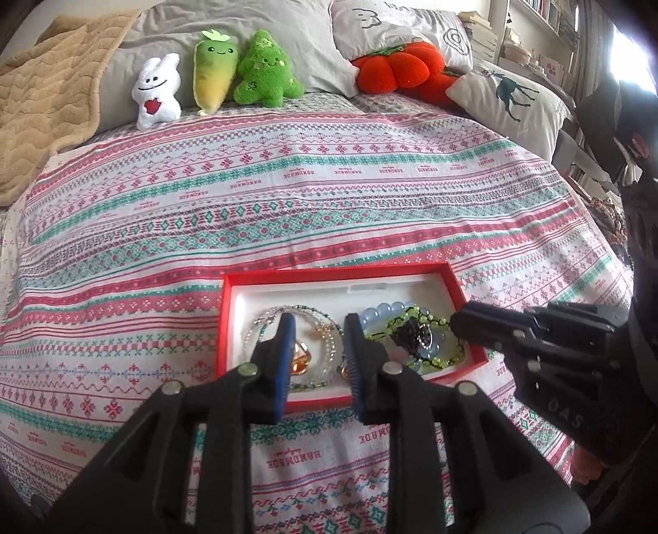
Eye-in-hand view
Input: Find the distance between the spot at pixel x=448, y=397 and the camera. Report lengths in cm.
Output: Roughly 6.4 centimetres from the viewpoint.
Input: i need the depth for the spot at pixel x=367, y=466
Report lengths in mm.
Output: Its depth is about 133 millimetres.
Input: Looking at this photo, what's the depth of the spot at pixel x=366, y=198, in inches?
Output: The camera is 12.2 inches from the spot at pixel x=366, y=198.
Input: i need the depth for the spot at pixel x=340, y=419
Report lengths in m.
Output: Estimated at 0.158 metres.
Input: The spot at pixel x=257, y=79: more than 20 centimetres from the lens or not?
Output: Yes.
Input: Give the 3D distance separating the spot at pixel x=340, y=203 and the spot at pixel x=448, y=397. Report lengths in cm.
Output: Roughly 25.3 centimetres.
